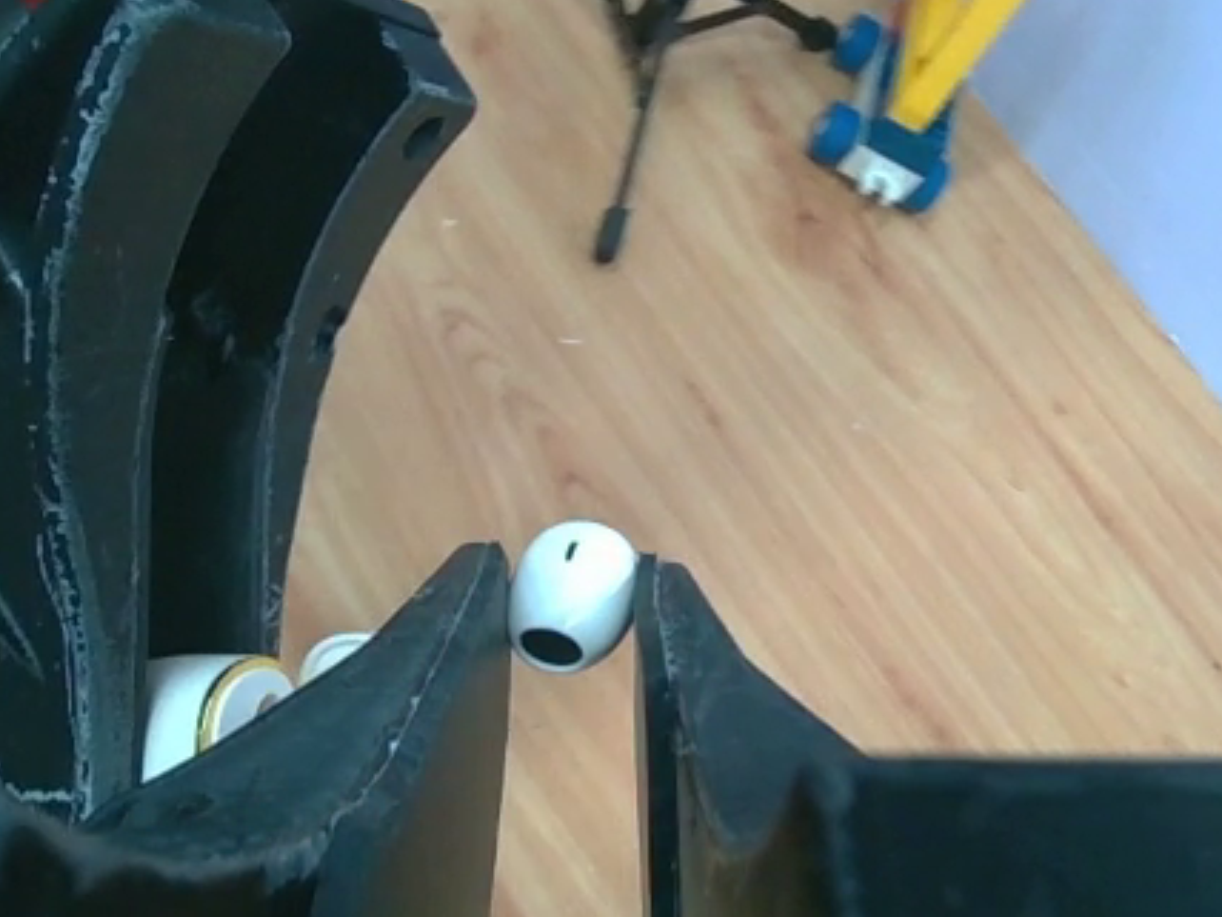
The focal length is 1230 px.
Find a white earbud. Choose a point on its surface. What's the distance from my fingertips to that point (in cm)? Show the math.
Where the fingertips would meet: at (569, 579), depth ≈ 14.9 cm
White earbud: at (575, 572), depth ≈ 13.9 cm
Ahead = object depth − fingertip depth = 13.9 − 14.9 = -1.0 cm
Right of the fingertips ≈ 0.1 cm
Down from the fingertips ≈ -0.2 cm
Total distance = √(ahead² + right² + down²) = √((-1.0)² + 0.1² + (-0.2)²) = 1.0 cm
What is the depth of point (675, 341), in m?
0.485
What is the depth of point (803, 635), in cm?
45.0
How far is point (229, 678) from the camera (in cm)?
16.1
